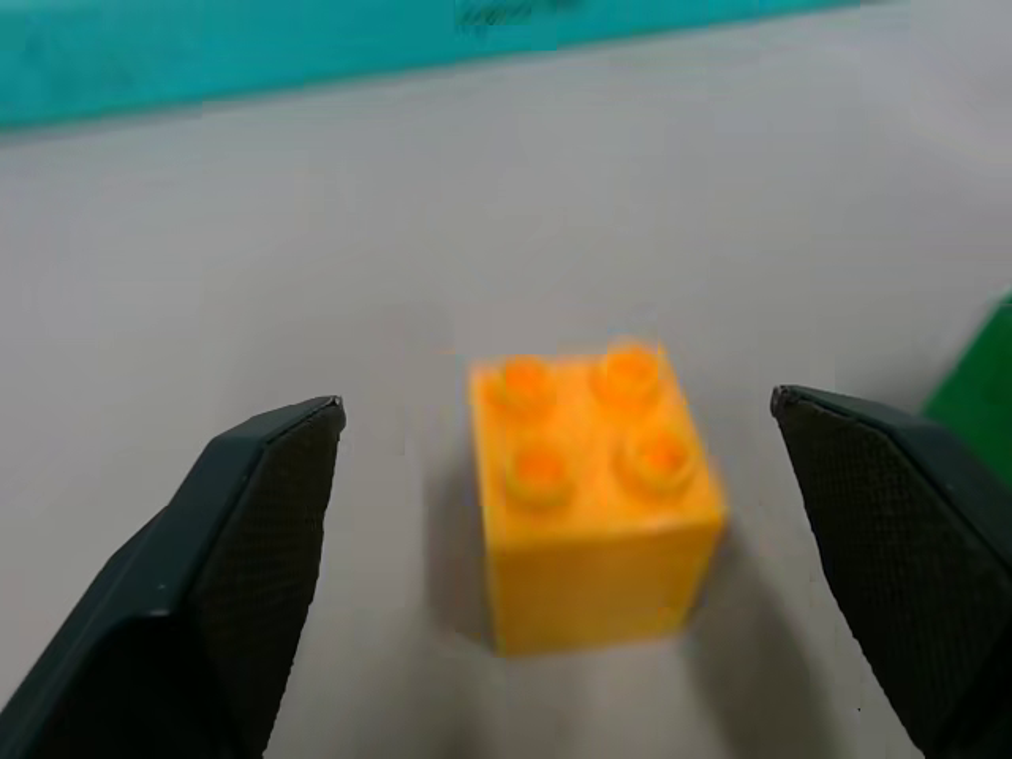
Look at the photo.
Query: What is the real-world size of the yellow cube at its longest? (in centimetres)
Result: 4.7 centimeters
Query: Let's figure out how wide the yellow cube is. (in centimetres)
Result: 3.4 centimeters
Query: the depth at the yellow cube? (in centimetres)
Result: 8.7 centimeters
